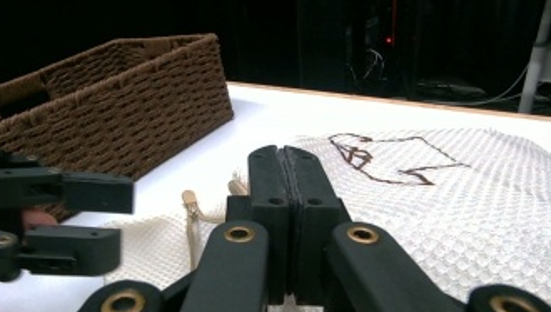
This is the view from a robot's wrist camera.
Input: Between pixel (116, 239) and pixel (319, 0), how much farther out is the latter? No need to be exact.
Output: 1271 mm
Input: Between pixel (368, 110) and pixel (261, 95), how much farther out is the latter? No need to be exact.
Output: 103 mm
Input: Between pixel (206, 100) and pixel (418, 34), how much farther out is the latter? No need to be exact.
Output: 954 mm
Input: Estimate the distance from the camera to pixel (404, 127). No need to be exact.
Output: 439 mm
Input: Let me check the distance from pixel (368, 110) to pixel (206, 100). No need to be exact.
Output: 219 mm
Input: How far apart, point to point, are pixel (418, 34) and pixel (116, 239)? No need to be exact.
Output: 1517 mm
